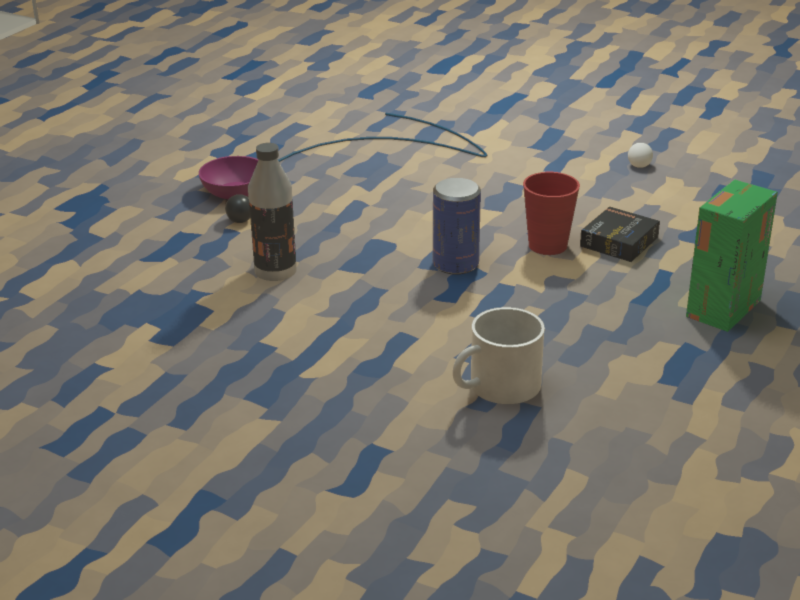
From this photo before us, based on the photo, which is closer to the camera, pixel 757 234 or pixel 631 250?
pixel 757 234

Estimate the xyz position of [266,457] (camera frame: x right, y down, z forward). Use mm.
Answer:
(-152, 180, 1495)

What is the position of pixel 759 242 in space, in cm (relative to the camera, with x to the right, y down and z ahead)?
(46.4, -7.4, 169.1)

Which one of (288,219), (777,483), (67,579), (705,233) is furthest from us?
(288,219)

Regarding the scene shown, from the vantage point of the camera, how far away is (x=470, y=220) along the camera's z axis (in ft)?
5.887

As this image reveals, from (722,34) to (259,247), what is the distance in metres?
1.262

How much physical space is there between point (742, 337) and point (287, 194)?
0.629m

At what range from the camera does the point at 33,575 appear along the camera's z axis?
4.384ft

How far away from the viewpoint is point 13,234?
195.1 centimetres

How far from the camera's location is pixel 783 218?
1.969 m

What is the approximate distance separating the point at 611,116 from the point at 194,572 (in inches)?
49.91

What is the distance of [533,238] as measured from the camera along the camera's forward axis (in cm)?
187.7

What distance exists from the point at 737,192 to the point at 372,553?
693mm

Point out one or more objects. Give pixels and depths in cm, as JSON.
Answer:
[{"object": "ball", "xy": [640, 155], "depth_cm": 209.4}, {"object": "bowl", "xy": [228, 175], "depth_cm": 208.4}]

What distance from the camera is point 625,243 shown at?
185.2cm

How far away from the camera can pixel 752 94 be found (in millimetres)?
2369

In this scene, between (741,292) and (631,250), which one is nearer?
(741,292)

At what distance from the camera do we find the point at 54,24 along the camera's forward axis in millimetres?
2718
